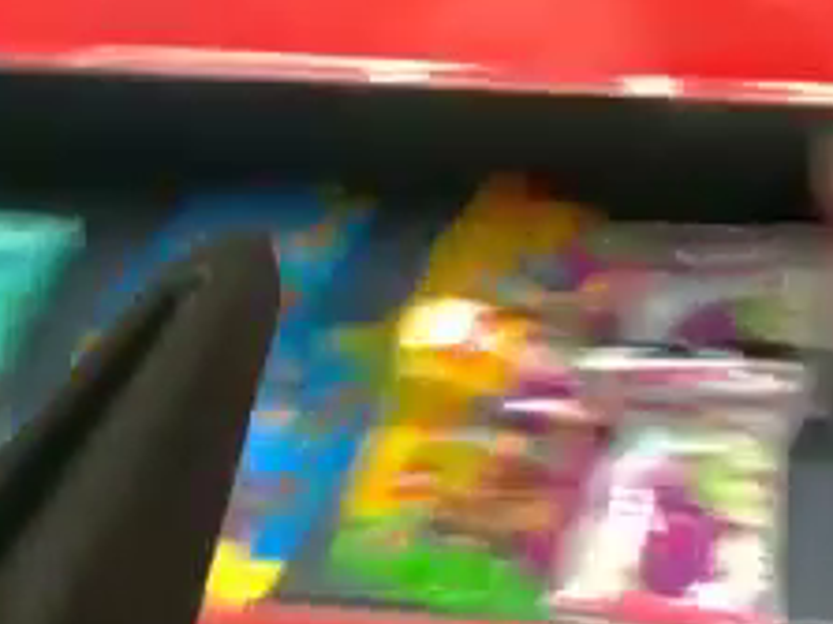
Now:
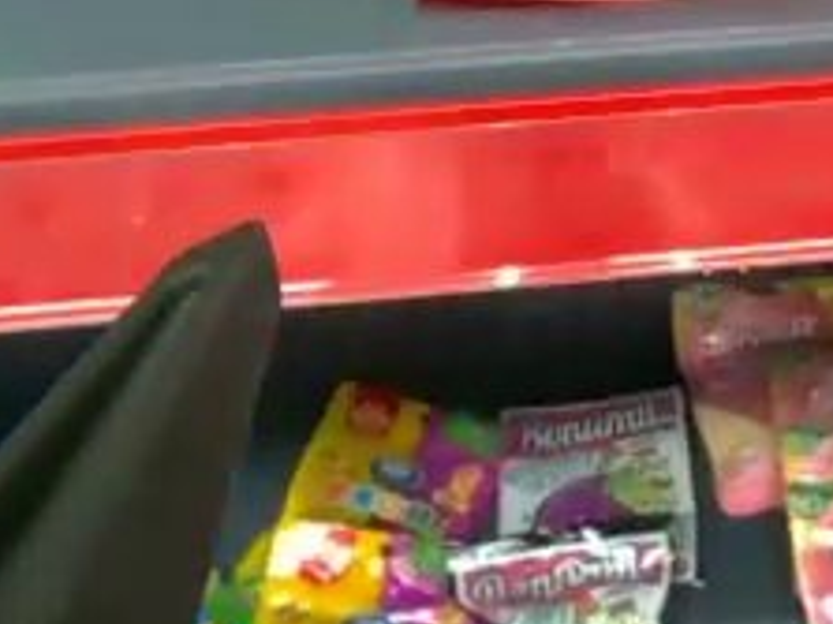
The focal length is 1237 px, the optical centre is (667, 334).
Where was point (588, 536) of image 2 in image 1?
[717, 354]
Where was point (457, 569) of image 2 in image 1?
[584, 367]
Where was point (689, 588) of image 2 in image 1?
[818, 418]
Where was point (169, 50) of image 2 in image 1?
out of view
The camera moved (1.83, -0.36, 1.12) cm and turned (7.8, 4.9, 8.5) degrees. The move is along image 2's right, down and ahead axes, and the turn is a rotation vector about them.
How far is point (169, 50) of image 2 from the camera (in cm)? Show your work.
Same point in image 1: out of view, so can't triangulate
Depth by eye ≈ 26.3 cm
